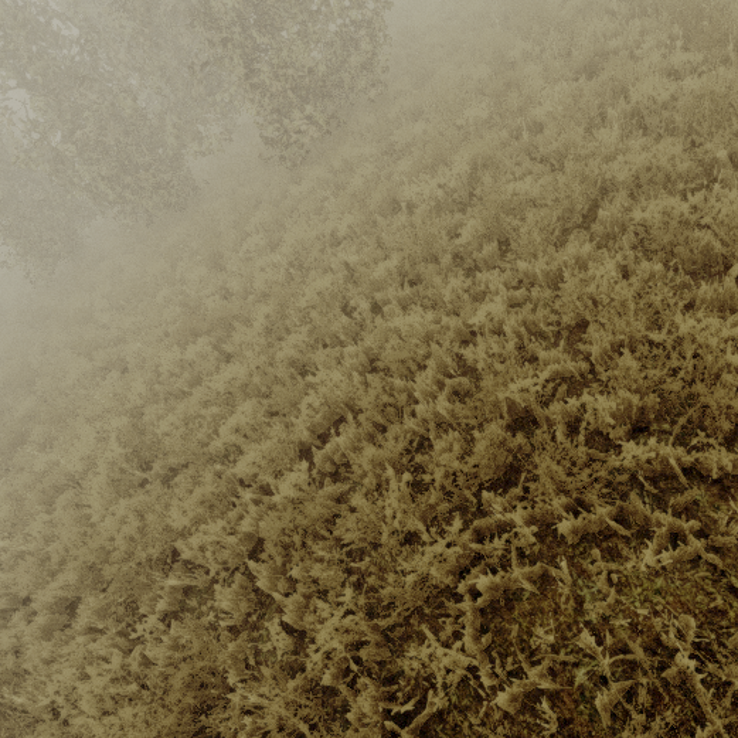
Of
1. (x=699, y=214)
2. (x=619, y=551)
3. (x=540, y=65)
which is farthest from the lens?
(x=540, y=65)

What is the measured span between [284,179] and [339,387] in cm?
688

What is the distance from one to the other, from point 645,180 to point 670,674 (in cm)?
465

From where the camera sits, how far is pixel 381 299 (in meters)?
6.32

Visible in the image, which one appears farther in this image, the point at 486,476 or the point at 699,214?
the point at 699,214

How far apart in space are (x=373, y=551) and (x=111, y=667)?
2.73m

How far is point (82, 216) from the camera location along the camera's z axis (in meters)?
14.5

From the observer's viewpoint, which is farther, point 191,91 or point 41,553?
point 191,91

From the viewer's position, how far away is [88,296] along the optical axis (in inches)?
477

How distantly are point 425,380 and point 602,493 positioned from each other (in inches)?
76.7

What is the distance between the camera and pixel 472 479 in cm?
394

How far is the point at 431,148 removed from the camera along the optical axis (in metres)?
7.52

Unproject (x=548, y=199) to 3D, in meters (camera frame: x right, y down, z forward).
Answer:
(2.11, -1.98, 5.29)

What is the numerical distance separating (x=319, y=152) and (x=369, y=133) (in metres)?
1.61

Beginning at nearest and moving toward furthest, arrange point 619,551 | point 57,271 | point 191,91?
1. point 619,551
2. point 191,91
3. point 57,271

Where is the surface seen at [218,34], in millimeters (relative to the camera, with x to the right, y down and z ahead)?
(-2796, -6243, 8712)

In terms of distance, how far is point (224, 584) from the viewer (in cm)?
492

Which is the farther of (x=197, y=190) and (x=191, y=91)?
(x=197, y=190)

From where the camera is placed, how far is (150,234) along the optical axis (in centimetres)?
1194

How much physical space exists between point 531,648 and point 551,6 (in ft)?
35.2

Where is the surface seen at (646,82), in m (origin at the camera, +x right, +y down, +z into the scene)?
(3.66, -3.75, 5.93)

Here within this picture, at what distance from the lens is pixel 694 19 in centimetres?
616

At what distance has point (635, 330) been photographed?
3883 millimetres
